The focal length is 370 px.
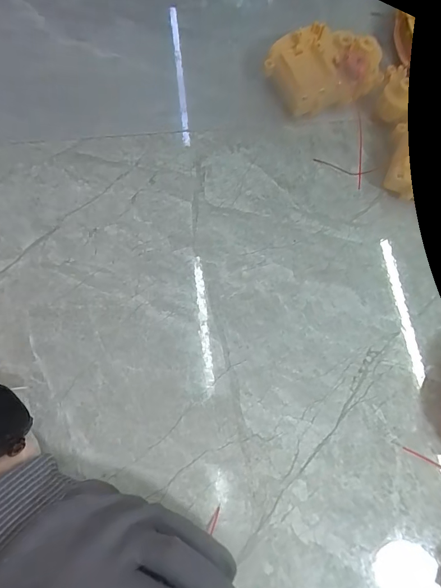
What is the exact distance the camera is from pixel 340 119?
350 millimetres

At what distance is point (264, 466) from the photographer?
24.9 centimetres

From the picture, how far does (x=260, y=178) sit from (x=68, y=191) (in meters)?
0.165

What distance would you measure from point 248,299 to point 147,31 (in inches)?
12.88

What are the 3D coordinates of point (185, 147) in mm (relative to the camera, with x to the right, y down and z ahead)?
(-31, -131, 330)

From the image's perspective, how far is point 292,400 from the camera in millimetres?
264

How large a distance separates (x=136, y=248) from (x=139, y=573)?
0.208 metres

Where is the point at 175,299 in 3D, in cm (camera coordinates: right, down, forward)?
(-3.5, 0.4, 28.4)

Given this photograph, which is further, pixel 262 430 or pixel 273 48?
pixel 273 48

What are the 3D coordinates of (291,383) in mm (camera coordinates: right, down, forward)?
(52, 65, 268)

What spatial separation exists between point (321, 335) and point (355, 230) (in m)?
0.098

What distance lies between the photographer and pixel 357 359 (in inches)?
10.85

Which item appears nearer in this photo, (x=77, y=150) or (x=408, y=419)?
(x=408, y=419)

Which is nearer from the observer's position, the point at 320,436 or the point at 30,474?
the point at 30,474

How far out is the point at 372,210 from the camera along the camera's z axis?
0.319 m

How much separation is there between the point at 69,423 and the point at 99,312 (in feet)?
0.261

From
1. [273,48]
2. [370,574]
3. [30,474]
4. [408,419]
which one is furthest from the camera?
[273,48]

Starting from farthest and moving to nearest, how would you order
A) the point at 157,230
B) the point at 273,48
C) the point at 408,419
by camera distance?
the point at 273,48 → the point at 157,230 → the point at 408,419

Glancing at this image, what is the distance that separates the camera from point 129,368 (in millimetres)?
265

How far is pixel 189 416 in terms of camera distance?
25.7 centimetres

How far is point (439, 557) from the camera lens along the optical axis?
23.7 cm

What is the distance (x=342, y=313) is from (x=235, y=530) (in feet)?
0.551

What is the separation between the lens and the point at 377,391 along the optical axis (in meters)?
0.269
